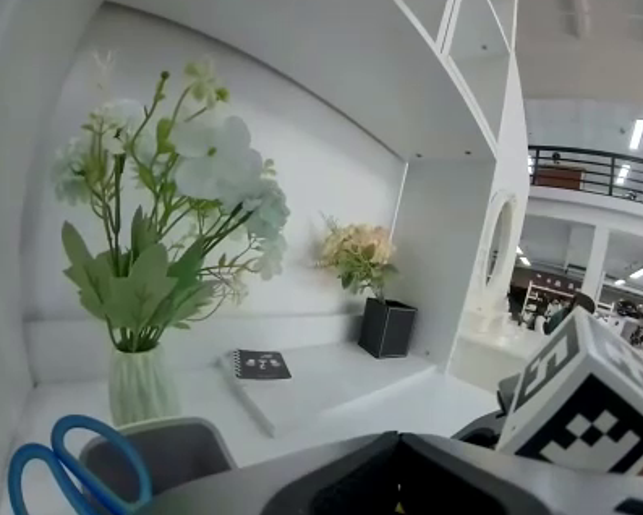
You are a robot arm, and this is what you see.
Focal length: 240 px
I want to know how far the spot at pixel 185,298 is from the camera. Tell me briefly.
Estimated at 17.5 centimetres.
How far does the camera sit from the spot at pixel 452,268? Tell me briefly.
49.0 centimetres from the camera.
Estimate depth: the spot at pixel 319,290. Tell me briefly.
Roughly 53.4 centimetres.
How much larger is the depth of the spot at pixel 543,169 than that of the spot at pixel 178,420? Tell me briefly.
That's about 288.6 centimetres.
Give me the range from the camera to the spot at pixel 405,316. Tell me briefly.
Maybe 50.0 centimetres.
